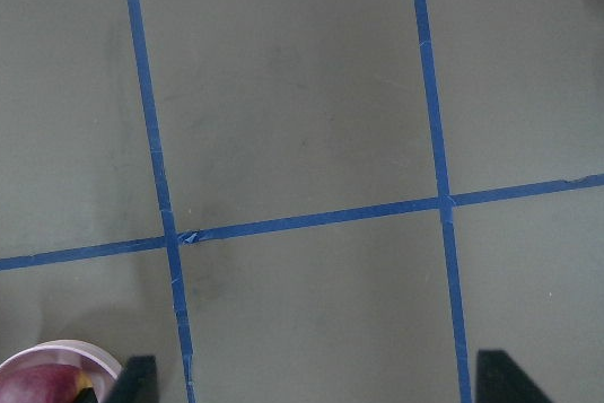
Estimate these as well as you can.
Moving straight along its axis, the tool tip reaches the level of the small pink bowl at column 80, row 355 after 0.24m.
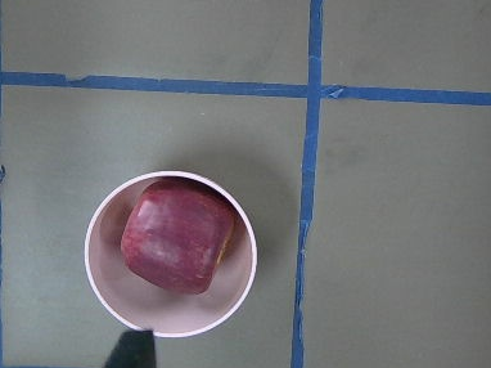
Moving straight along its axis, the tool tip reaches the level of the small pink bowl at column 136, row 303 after 0.26m.
